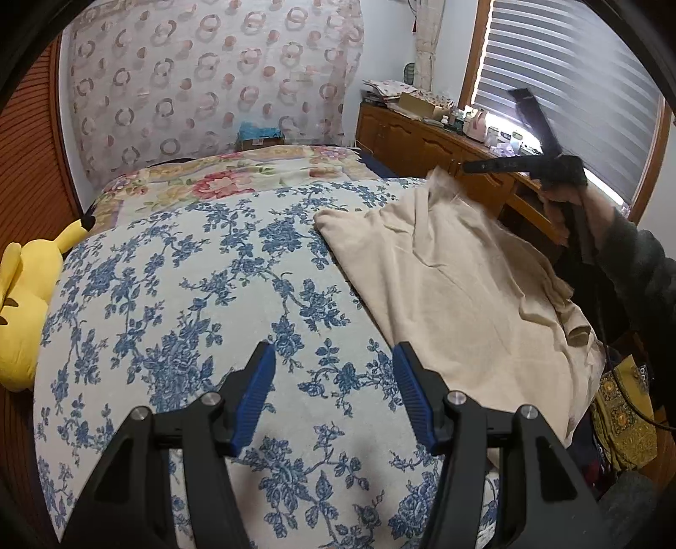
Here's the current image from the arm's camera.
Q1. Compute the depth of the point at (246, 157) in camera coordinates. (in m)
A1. approx. 1.176 meters

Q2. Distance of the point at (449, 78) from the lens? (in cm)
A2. approx. 146.3 centimeters

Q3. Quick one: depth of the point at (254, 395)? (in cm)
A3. approx. 8.6 centimeters

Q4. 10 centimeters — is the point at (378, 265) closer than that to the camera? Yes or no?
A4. no

